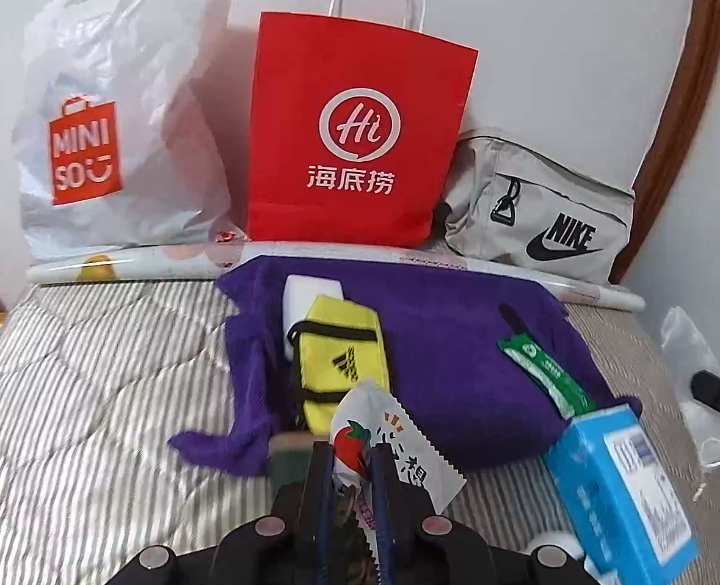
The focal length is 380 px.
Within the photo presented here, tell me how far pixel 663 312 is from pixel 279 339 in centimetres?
73.3

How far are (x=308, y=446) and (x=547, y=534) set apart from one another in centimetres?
18.0

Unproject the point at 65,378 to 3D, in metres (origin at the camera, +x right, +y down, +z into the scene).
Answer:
(-0.253, 0.061, 0.243)

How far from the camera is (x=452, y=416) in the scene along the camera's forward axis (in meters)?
0.281

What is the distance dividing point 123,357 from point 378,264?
0.261 metres

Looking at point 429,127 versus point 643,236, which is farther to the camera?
point 643,236

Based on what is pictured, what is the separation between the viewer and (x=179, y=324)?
31.6 centimetres

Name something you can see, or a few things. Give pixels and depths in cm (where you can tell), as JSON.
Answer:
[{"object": "bed", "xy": [69, 374], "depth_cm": 24.7}, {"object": "snack packet", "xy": [392, 454]}]

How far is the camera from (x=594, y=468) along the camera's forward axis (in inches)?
8.36

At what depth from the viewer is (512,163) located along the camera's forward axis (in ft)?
1.437

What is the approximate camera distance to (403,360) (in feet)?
1.078

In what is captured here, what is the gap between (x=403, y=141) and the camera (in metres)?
0.392

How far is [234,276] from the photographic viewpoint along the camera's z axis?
338 mm

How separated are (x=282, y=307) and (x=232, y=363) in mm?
69

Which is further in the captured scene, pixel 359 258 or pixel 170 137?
pixel 359 258

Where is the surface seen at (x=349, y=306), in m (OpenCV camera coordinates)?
(-0.008, 0.010, 0.278)

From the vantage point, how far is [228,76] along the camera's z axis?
1.149 ft
